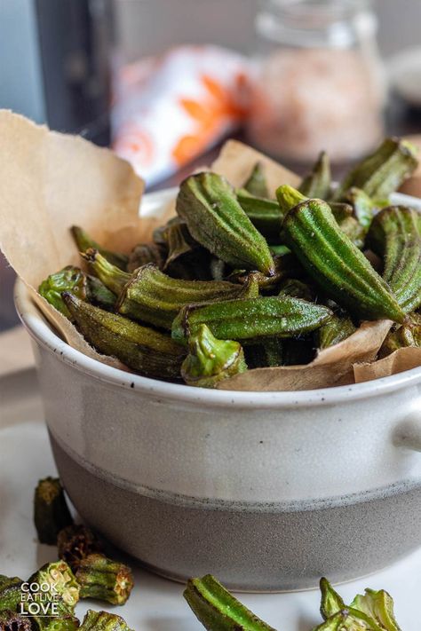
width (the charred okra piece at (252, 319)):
13 millimetres.
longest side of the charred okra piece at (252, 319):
52 millimetres.
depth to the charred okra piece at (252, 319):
480 millimetres.
